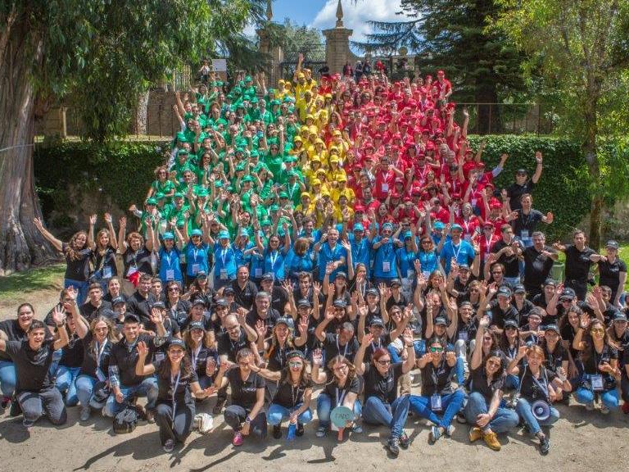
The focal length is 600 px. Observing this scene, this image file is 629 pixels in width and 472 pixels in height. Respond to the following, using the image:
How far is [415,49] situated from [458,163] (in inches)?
549

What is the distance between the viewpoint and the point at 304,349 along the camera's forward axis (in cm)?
806

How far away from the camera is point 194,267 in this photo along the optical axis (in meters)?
10.0

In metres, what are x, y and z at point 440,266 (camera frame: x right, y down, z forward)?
(2.07, 0.51, 9.73)

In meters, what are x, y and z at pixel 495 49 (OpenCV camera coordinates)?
(6.14, -6.31, 19.87)

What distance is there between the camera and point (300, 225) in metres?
10.9

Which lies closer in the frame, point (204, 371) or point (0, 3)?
point (204, 371)

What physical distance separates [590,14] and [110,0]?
983 cm

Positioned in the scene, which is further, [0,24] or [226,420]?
[0,24]

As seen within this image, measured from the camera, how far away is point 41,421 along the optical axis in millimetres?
7189

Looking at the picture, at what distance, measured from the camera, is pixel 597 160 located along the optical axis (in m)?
12.3

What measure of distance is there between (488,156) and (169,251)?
9947mm

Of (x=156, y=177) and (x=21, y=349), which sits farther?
(x=156, y=177)

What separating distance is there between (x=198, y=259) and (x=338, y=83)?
27.1 ft

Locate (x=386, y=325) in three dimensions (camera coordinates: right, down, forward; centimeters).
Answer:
(103, 128, 845)

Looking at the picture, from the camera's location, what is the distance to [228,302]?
8496 millimetres

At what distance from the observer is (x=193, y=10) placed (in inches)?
548

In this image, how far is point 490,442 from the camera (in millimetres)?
6432

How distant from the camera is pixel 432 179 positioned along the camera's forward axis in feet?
39.9

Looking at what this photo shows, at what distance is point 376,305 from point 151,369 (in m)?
2.98

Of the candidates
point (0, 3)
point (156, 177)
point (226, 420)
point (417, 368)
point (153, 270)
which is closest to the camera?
point (226, 420)

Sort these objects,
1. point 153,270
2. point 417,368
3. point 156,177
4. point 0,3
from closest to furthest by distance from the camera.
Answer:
1. point 417,368
2. point 153,270
3. point 0,3
4. point 156,177

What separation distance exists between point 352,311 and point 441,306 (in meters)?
1.29
